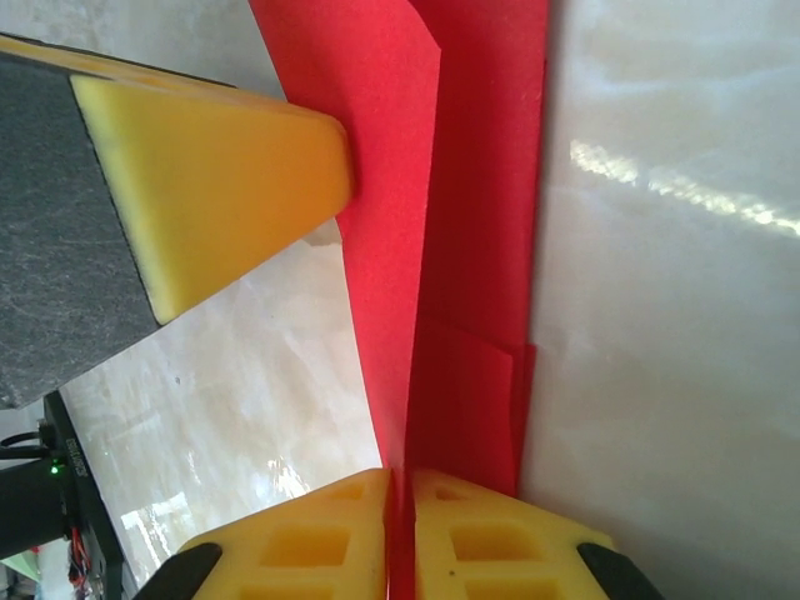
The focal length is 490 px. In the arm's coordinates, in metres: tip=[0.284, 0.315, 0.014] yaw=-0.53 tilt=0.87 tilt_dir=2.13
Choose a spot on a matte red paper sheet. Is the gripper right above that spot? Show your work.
Matte red paper sheet: at (431, 84)
Going straight down, the gripper lands at: (421, 482)
Offset right in the image: about 0.013 m
Offset up in the image: about 0.070 m
Image right, in the arm's axes = (cos(yaw), sin(yaw)) = (cos(-0.53), sin(-0.53)) = (0.863, -0.506)
Image up, in the arm's axes = (-sin(yaw), cos(yaw)) = (0.506, 0.863)
Move = offset right * image right + offset up * image up = 0.013 * (0.863, -0.506) + 0.070 * (0.506, 0.863) = (0.047, 0.054) m
New position = tip + move = (0.284, 0.315) + (0.047, 0.054) = (0.331, 0.369) m
Distance to move = sqrt(0.047^2 + 0.054^2) = 0.072 m
Lined up (within 0.02 m)? 0.072 >= 0.02, so no
